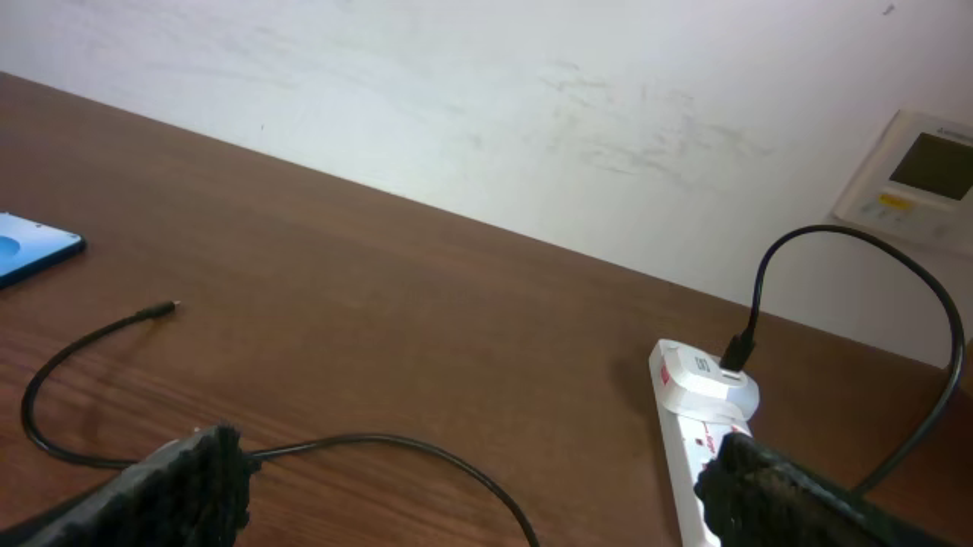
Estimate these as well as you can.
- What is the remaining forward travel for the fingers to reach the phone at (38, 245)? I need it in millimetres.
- 261 millimetres.
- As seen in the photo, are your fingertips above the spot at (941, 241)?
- No.
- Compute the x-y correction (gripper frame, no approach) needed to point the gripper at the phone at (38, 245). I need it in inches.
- 12.9 inches to the left, then 2.4 inches down.
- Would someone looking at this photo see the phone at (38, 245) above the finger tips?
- Yes.
